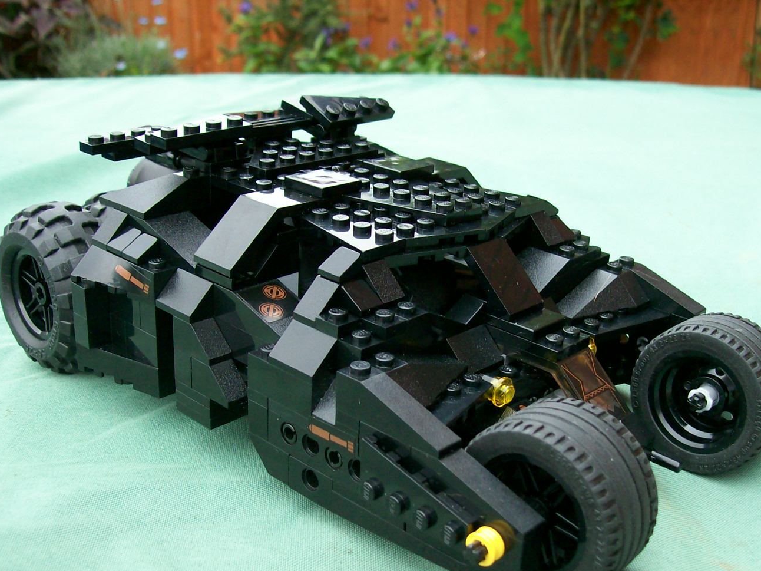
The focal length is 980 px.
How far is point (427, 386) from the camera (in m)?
0.234
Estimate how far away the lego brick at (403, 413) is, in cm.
22.4
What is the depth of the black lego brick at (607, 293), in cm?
29.3
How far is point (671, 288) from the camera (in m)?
0.298
